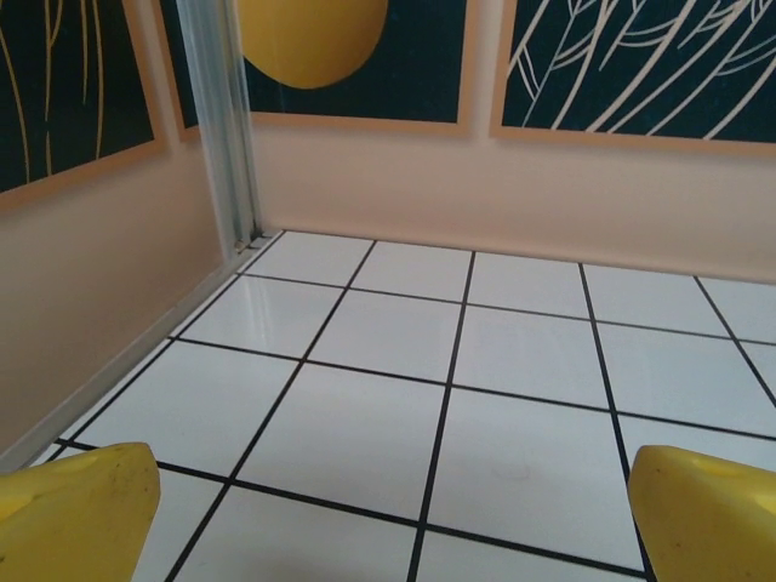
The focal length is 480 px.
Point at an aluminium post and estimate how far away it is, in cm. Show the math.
Pixel: (224, 121)
Endpoints: (200, 130), (249, 121)
Apparent size = √((249 - 200)² + (130 - 121)²) = 50 px
Physical size ≈ 5.2 cm
Distance = focal length × physical size / apparent size = 480 × 5.2 / 50 = 49.9 cm
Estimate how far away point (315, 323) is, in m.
0.37
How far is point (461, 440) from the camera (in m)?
0.27
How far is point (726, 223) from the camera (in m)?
0.44
